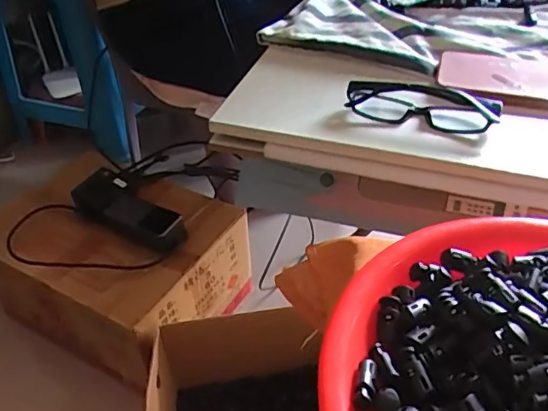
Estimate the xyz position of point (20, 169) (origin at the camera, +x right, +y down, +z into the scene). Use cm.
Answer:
(-63.2, -9.0, 128.3)

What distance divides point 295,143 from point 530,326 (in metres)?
0.243

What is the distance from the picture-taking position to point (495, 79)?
0.512 m

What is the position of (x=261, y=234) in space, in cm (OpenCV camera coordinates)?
(-2.9, 6.5, 115.8)

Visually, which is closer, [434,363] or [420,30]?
[434,363]

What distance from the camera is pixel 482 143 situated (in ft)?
1.471

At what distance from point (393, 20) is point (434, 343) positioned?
1.504ft

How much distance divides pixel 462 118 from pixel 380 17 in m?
0.229

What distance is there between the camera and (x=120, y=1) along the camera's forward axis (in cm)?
94.3

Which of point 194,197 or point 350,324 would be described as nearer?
point 350,324

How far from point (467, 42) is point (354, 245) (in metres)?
0.335

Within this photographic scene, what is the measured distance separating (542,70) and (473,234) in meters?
0.270

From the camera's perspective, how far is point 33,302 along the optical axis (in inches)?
32.63

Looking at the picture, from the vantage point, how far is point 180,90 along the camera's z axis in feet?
3.232

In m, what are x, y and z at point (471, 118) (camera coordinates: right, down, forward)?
(0.178, -0.078, 0.462)

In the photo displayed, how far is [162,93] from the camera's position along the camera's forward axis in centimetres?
100.2

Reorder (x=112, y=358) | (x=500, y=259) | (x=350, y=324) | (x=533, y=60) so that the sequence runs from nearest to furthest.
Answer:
(x=350, y=324) → (x=500, y=259) → (x=533, y=60) → (x=112, y=358)

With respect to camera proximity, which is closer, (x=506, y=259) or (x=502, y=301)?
(x=502, y=301)

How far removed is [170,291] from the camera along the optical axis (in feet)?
2.427

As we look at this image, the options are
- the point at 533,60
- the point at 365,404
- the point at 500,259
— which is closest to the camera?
the point at 365,404

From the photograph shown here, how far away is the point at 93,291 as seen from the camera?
74.2 cm

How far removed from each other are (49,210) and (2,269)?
0.400 feet

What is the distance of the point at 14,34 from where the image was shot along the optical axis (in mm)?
1314
